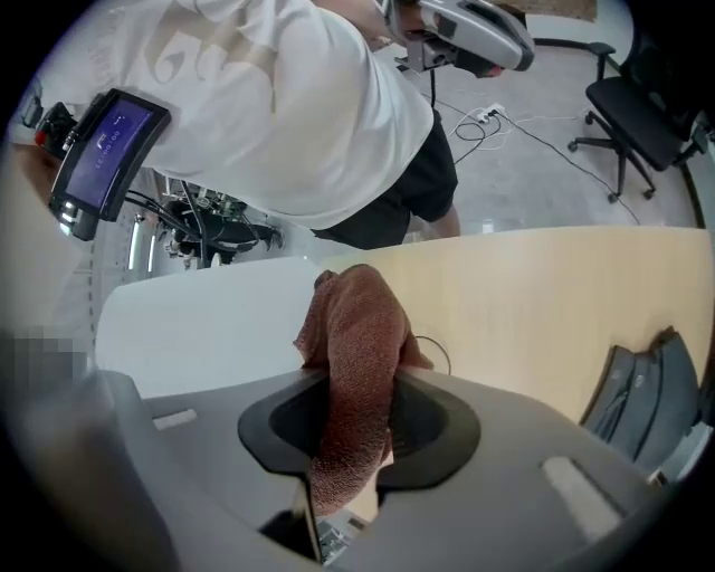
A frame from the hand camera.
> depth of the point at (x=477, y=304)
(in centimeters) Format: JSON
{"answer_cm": 24.0}
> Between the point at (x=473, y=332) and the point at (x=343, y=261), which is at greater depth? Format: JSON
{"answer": "point at (x=343, y=261)"}
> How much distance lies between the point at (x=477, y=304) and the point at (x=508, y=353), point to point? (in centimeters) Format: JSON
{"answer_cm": 9.6}
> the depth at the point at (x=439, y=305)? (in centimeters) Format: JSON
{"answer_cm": 27.7}
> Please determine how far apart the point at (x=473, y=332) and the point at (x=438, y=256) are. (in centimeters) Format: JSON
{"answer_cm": 14.2}
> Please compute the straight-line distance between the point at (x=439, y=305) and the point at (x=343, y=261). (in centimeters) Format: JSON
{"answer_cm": 24.2}
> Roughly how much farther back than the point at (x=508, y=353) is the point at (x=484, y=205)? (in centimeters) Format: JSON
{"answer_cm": 60.6}
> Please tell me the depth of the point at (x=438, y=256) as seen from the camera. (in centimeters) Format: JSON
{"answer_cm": 28.2}
